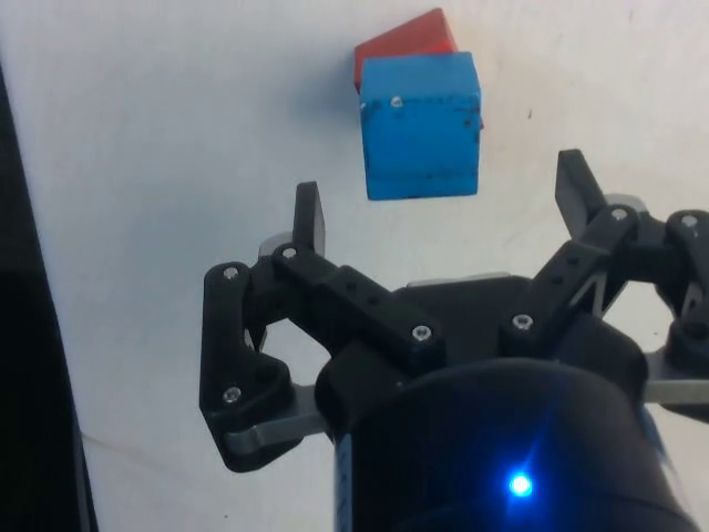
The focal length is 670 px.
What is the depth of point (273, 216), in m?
0.43
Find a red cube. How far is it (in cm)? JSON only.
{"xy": [401, 44], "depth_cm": 33.0}
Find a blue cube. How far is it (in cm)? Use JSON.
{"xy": [421, 124], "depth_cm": 27.8}
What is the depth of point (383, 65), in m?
0.30
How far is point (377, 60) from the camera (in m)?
0.30
